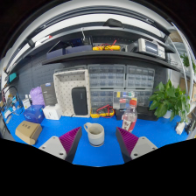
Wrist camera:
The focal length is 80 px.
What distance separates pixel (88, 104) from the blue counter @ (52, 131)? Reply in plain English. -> Close to 0.316 metres.
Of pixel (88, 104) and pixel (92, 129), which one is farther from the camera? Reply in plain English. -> The more distant is pixel (88, 104).
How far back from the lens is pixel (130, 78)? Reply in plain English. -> The depth is 0.533 metres.
